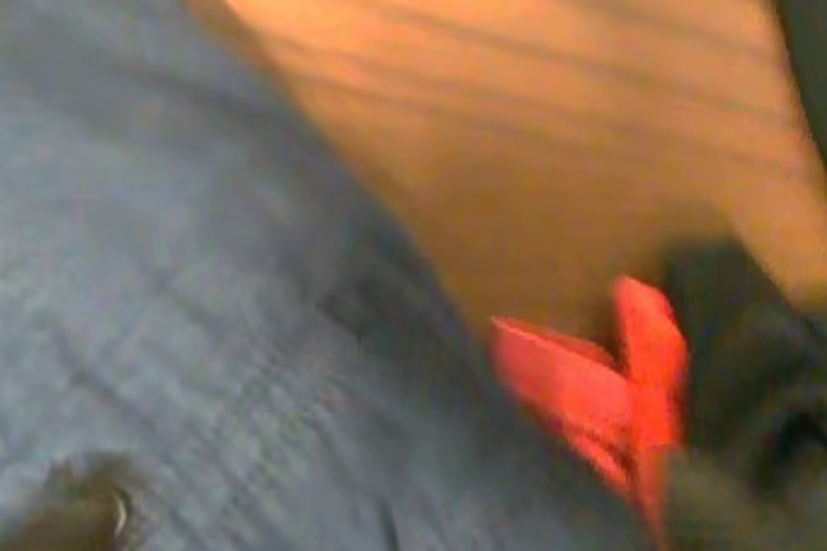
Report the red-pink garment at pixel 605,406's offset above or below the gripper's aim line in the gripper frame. 5.6 cm down
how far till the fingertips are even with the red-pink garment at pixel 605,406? approx. 9.5 cm
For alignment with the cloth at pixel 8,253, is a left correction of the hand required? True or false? true
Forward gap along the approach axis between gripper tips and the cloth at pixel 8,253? approx. 10.7 cm
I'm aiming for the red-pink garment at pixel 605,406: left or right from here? right
